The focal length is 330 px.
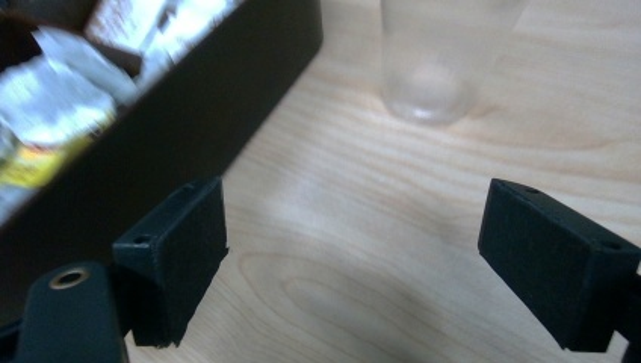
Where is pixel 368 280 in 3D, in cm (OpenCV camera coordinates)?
(1.9, 3.9, 13.0)

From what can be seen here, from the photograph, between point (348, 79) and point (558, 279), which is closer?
point (558, 279)

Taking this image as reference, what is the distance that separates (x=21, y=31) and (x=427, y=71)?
0.197 meters

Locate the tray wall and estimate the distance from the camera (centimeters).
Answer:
(204,99), 12.9 centimeters

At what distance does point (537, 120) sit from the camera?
0.540ft

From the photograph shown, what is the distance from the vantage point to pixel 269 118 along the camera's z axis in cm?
18.0

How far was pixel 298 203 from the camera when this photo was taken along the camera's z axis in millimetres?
151

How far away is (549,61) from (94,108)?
0.760 feet

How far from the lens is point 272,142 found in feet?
0.562

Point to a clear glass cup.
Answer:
(440, 52)

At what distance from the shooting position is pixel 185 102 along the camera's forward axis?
121 millimetres

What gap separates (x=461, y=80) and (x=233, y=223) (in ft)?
0.394

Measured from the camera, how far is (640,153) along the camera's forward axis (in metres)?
0.150

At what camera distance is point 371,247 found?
137mm

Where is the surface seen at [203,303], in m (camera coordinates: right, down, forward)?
(-0.046, 0.048, 0.130)

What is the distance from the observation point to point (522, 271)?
3.00 inches

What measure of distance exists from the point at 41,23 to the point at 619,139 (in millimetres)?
274

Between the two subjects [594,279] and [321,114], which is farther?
[321,114]

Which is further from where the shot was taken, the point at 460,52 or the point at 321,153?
the point at 321,153
